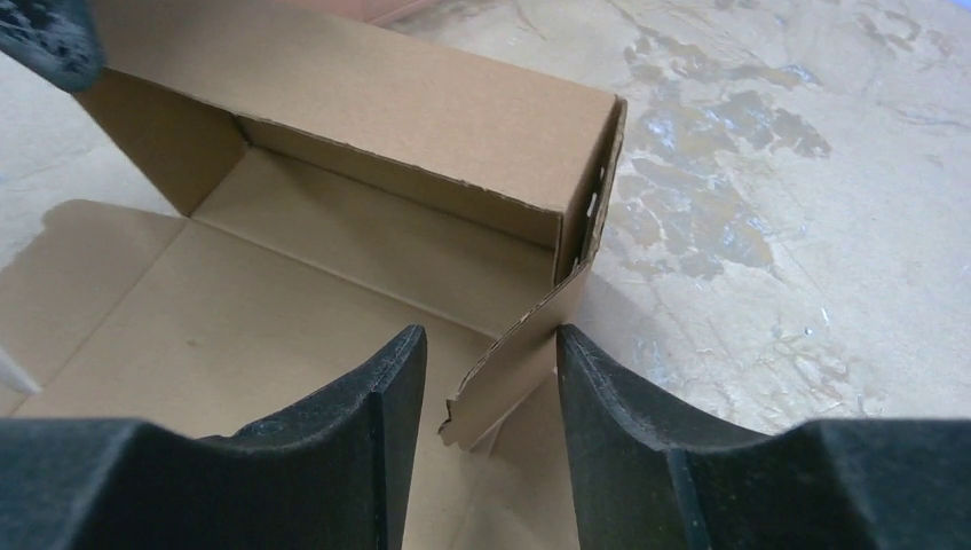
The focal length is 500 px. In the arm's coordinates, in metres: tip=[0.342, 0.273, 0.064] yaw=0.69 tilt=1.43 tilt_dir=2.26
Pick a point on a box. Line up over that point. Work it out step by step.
Box: at (378, 114)
Where the gripper would land: (489, 391)
Offset right in the image ≈ -0.031 m
Offset up in the image ≈ 0.047 m
Image right, in the arm's axes = (cos(yaw), sin(yaw)) = (cos(0.69), sin(0.69)) = (0.771, 0.637)
Image up, in the arm's axes = (-sin(yaw), cos(yaw)) = (-0.637, 0.771)
Move = offset right · image right + offset up · image up = -0.031 · (0.771, 0.637) + 0.047 · (-0.637, 0.771) = (-0.054, 0.016) m
Target = tip + move = (0.342, 0.273) + (-0.054, 0.016) = (0.288, 0.289) m
Length of the move = √((-0.054)² + 0.016²) = 0.056 m
Lined up already (within 0.02 m)? 0.056 ≥ 0.02, so no
